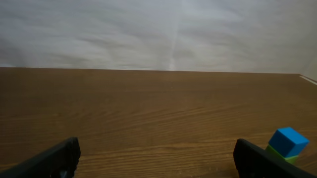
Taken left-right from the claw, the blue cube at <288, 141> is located 21 cm right.
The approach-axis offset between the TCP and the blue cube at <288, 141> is 14 cm.
